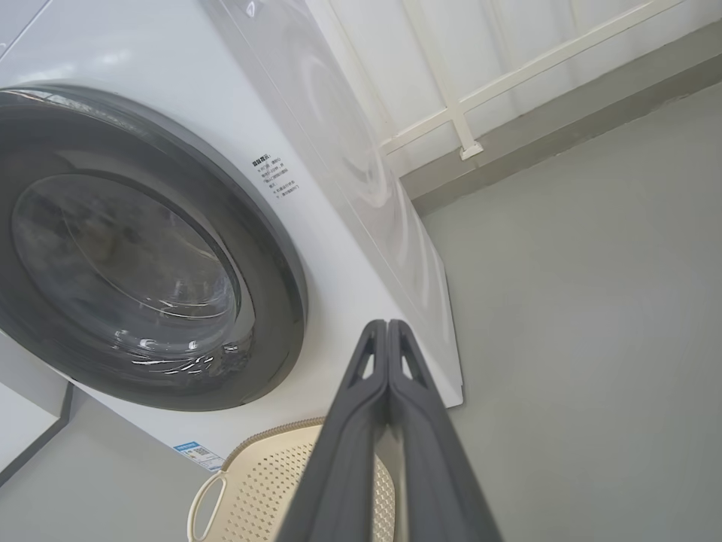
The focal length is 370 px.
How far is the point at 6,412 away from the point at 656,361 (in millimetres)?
2228

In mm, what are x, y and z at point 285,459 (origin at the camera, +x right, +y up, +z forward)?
(-138, -341, 648)

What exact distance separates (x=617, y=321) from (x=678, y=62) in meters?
0.944

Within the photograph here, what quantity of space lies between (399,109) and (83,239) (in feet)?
3.515

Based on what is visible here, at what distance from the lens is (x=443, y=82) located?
120.1 centimetres

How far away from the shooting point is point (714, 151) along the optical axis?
77.7 centimetres

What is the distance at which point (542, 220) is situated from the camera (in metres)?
0.917

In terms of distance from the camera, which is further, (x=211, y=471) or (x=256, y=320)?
(x=211, y=471)

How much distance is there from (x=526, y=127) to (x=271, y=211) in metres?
1.094

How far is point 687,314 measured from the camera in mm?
533

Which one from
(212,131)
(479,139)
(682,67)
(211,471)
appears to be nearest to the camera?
(212,131)

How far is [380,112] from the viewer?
4.290 feet

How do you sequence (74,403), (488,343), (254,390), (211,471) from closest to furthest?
(254,390), (488,343), (211,471), (74,403)

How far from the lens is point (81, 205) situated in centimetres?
45.8

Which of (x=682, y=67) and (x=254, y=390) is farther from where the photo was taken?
(x=682, y=67)

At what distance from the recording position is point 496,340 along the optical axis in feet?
2.287

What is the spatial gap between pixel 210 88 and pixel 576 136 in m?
1.092

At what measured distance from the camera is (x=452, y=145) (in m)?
1.356

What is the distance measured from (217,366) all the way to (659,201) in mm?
916

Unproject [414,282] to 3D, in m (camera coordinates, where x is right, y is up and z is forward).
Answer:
(0.089, -0.020, 0.615)

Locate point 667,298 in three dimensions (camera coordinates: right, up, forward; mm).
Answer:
(502, -44, 573)

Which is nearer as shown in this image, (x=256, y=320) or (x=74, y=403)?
(x=256, y=320)

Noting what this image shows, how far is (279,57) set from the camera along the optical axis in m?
0.448
